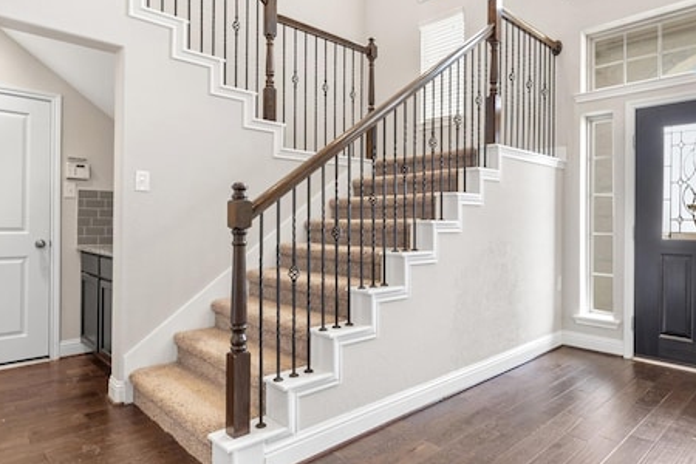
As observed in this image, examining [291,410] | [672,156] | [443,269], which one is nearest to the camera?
[291,410]

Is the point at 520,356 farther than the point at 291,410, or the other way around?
the point at 520,356

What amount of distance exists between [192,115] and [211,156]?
11.3 inches

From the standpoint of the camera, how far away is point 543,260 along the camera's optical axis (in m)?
3.67

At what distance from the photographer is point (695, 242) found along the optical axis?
319cm

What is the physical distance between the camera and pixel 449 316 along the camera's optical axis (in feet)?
9.26

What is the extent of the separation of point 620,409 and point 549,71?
2781 mm

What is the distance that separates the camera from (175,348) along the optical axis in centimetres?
302

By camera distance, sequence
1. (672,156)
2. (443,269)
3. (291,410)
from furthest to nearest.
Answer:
(672,156) → (443,269) → (291,410)

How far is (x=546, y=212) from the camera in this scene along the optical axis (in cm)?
368

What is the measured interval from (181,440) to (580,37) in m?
4.13

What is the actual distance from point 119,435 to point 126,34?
2.24 m

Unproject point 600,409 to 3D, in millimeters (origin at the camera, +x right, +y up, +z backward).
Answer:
(1486, -1039, -2578)

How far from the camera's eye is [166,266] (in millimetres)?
2996

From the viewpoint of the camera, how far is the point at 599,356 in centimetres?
356

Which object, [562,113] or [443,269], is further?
[562,113]

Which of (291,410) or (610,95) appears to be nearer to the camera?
(291,410)

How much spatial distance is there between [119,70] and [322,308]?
1.86 meters

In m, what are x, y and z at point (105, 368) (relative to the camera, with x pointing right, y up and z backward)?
(-1.81, -1.03, -3.55)

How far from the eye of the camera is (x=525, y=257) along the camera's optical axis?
3.46 meters

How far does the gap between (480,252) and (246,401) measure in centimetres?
179

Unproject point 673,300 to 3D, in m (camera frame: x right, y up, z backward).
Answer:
(2.46, -0.52, -3.29)

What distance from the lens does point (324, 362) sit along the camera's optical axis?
2.24 meters
